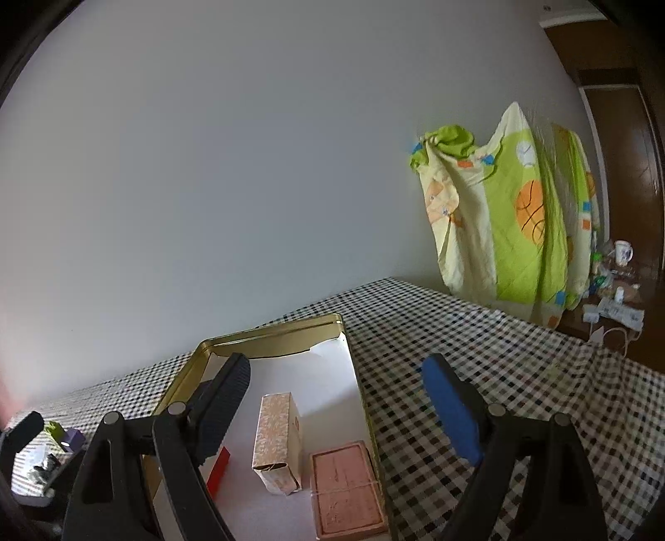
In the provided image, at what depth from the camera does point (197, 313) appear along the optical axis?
41.0 centimetres

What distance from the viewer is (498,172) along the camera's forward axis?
448 millimetres

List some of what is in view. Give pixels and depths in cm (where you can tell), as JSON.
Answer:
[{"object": "mug", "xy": [623, 251]}, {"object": "gold tin tray", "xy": [183, 374], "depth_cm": 24.2}, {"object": "pink-copper flat box", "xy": [347, 487], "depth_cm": 12.0}, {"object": "patterned carton", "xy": [276, 441], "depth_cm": 14.3}]

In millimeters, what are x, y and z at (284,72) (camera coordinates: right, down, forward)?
(-101, -423, 367)

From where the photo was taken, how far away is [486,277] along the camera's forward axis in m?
0.51

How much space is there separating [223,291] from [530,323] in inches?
18.84

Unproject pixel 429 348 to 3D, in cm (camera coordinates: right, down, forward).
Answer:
(11.0, 7.4, 27.7)

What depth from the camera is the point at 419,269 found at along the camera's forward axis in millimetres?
573

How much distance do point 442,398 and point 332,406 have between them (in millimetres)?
157

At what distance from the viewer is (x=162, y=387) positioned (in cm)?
30.1

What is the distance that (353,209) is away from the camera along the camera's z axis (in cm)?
48.6

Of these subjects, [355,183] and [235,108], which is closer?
[235,108]

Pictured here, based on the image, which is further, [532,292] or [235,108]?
[532,292]

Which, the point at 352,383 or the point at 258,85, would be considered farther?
the point at 258,85

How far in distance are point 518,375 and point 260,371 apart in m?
0.29

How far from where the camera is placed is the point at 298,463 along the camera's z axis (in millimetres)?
146

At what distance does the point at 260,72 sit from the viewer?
350 millimetres

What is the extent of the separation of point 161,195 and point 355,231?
37.4 centimetres
